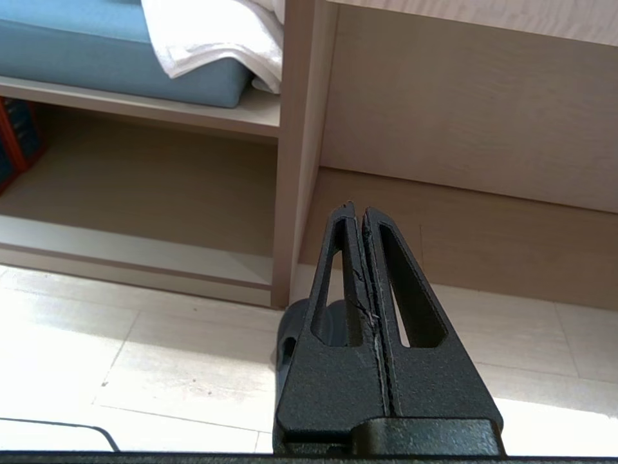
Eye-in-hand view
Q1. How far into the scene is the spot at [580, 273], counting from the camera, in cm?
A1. 101.7

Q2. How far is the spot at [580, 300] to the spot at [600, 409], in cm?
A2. 27.0

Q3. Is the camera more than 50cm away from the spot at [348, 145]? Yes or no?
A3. Yes

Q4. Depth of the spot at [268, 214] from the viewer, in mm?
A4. 975

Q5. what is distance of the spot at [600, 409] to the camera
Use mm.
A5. 770

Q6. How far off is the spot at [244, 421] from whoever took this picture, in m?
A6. 0.720

